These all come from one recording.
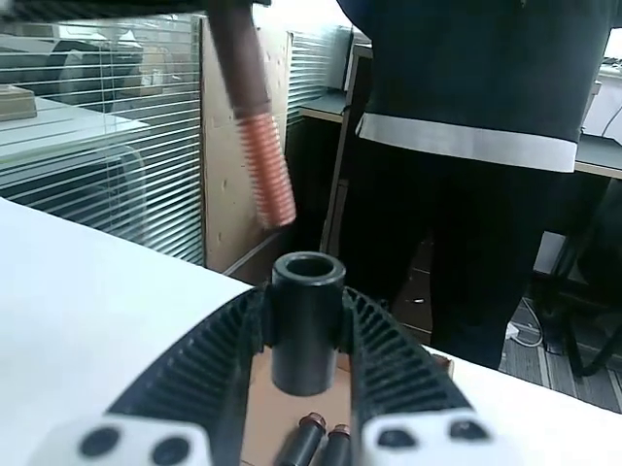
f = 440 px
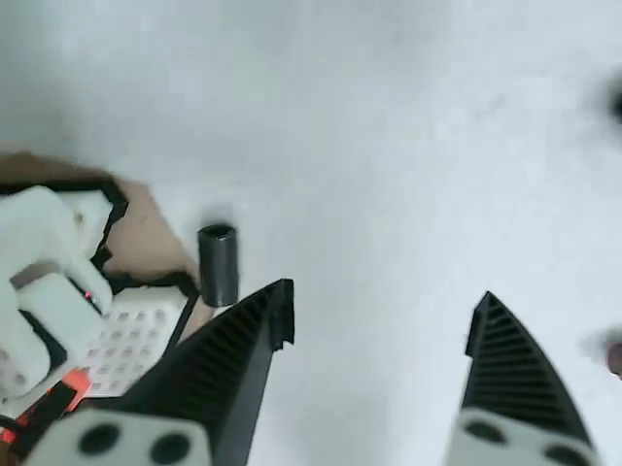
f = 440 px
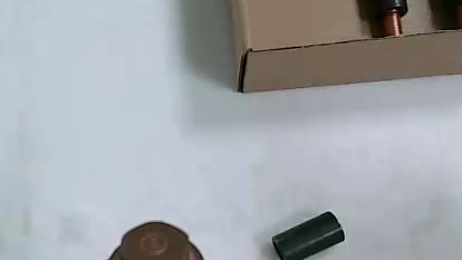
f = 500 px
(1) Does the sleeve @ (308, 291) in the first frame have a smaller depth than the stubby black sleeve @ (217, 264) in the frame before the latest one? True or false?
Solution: true
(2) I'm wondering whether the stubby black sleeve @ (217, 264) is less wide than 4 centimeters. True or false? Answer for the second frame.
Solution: true
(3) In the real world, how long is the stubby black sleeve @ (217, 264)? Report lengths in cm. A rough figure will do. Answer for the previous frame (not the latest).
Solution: 4
